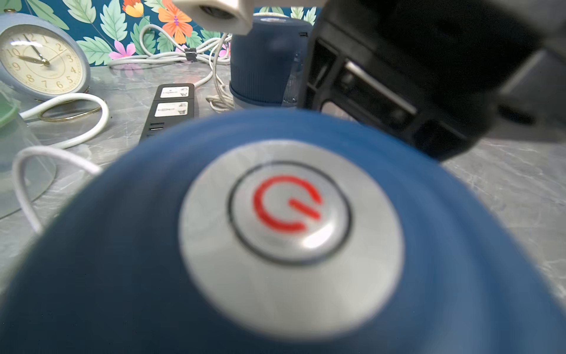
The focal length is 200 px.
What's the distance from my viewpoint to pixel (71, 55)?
~255 millimetres
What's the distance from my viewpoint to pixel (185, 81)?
~393 millimetres
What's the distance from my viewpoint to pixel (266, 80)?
~174 millimetres
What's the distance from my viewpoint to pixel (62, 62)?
~251 millimetres
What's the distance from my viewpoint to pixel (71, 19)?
~385 millimetres
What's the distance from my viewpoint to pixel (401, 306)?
~39 millimetres
